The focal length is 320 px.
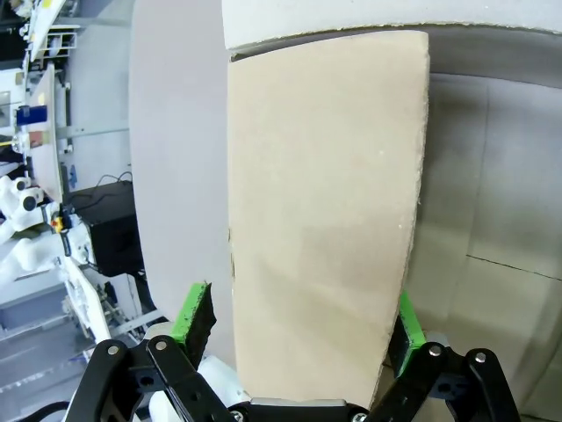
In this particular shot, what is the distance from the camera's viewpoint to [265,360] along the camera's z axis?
0.191 m

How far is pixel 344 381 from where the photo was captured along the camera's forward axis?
140mm

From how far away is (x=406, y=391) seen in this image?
0.084 meters

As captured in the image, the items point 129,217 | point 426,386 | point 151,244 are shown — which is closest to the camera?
point 426,386

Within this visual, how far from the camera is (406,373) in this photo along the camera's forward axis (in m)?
0.092

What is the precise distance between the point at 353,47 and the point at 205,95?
27.8cm

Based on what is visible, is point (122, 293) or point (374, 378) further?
point (122, 293)

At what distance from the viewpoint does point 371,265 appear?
0.375 feet

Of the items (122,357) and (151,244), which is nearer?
(122,357)

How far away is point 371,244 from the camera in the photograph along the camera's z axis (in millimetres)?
113

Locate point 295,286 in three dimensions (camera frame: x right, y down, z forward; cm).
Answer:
(0.7, 3.4, 15.1)

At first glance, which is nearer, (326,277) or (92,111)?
(326,277)

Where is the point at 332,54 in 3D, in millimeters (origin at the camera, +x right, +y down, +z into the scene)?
(19, -59, 106)

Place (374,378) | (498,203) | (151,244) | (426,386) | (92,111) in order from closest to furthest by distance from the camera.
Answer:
(426,386) < (374,378) < (498,203) < (151,244) < (92,111)

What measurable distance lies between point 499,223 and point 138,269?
161.3 cm

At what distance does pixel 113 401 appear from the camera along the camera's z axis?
8.1 cm

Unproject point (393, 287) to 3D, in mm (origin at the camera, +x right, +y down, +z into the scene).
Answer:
(41, 26, 109)

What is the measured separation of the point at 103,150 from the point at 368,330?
300.9 centimetres

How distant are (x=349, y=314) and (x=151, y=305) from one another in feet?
6.106

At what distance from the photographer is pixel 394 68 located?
8.9 cm

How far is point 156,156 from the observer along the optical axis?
17.36 inches

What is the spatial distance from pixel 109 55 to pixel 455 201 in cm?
275.7

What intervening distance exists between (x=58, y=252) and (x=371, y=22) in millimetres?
1582
